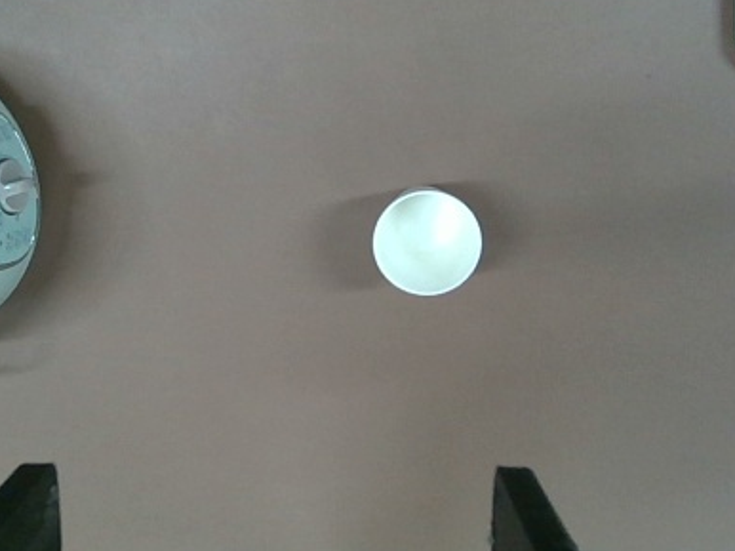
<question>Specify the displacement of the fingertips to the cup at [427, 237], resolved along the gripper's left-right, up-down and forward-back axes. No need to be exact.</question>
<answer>3 inches right; 1 inch up; 15 inches forward</answer>
